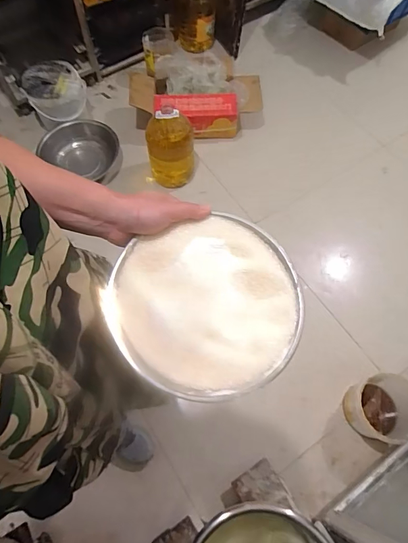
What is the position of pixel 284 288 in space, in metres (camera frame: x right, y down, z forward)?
(0.097, 0.020, 0.474)

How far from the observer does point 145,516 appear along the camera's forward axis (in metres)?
1.29

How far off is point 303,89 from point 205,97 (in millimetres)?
659

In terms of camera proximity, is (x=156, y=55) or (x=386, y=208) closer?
(x=386, y=208)

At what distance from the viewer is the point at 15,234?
0.32m

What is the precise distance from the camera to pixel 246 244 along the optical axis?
1.601 feet

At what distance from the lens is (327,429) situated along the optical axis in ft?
4.66

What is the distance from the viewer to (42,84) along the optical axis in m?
1.68

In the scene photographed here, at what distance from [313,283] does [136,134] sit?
1.16 metres

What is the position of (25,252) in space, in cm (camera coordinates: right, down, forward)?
(-15.5, -1.7, 33.2)

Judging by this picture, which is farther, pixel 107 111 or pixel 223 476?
pixel 107 111

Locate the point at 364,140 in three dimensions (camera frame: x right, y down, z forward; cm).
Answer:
(80.5, -65.9, 191.8)

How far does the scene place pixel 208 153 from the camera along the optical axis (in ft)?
6.56

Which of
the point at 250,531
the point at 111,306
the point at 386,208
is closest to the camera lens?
the point at 111,306

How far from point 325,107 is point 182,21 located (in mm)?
1009

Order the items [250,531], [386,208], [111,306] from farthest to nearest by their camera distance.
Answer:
[386,208] → [250,531] → [111,306]

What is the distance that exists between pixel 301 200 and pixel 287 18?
1357 mm

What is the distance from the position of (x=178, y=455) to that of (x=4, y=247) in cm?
119.2

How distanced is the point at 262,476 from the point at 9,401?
1.22 metres

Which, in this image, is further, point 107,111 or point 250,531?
point 107,111

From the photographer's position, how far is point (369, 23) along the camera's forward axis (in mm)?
1900

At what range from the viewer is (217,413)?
4.624 feet

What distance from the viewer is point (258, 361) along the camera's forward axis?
0.44 meters
